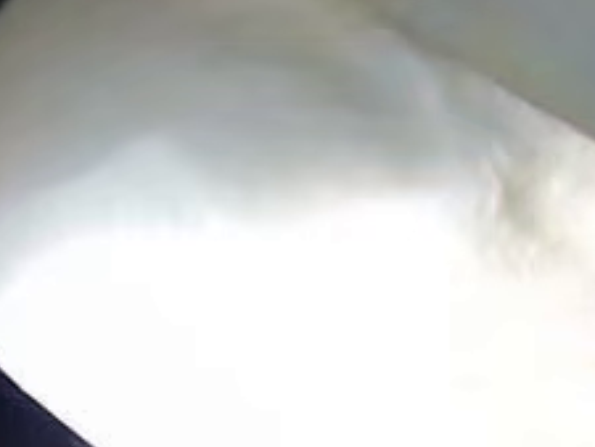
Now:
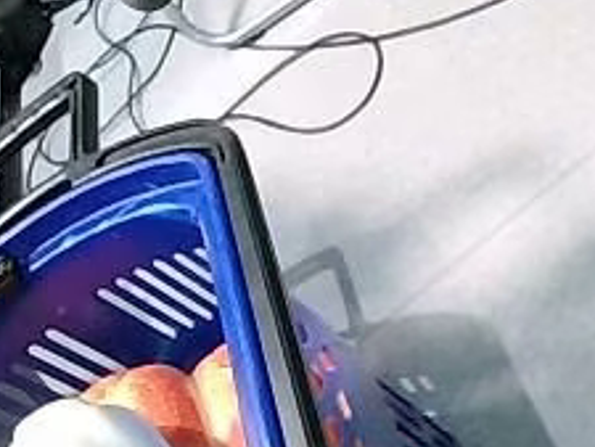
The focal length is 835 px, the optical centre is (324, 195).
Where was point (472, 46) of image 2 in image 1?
out of view
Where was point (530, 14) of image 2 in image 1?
out of view
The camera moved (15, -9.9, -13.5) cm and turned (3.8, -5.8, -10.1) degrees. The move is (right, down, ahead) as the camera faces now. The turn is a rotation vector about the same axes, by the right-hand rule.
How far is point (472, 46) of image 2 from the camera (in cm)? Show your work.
In image 1: out of view, so can't triangulate
Depth by eye ≈ 75.5 cm
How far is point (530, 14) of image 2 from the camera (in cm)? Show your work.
In image 1: out of view, so can't triangulate
Depth by eye ≈ 73.2 cm
